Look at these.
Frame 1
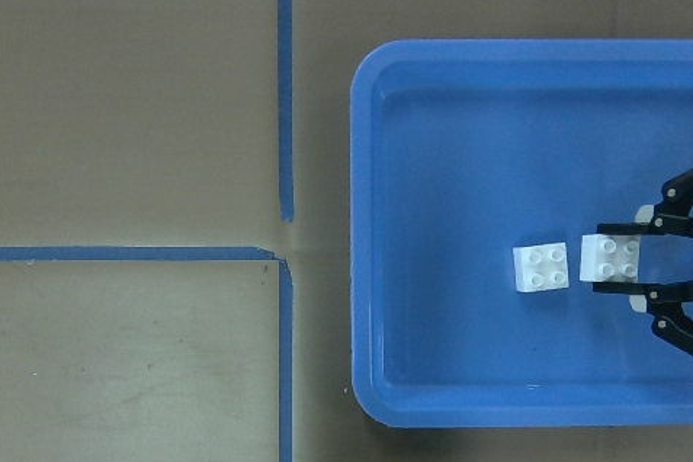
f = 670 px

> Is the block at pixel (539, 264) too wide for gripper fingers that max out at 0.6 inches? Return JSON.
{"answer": true}
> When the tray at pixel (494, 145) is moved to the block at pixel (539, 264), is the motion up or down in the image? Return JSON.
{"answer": "down"}
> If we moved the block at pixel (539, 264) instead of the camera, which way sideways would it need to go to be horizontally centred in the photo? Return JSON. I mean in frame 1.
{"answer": "left"}
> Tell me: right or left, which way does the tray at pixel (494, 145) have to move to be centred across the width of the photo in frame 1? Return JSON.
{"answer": "left"}
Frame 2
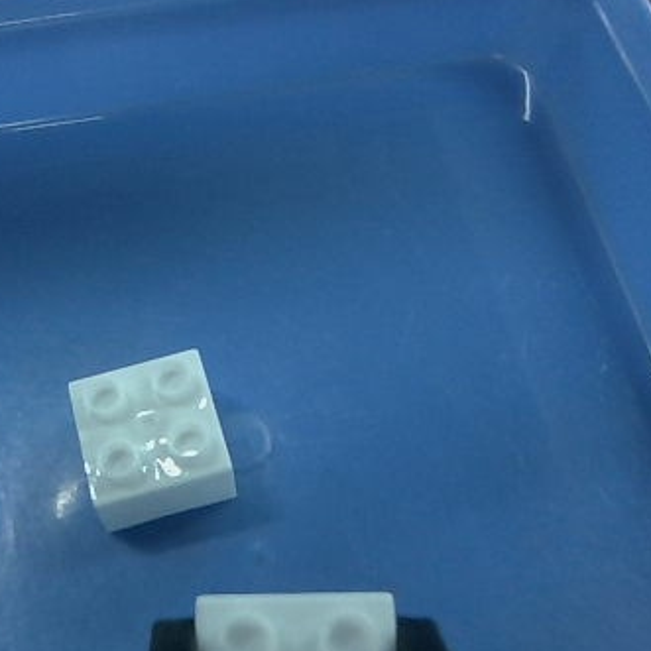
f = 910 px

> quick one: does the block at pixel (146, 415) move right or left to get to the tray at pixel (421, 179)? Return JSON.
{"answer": "right"}
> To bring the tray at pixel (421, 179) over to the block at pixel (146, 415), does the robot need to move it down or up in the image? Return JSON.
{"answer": "down"}
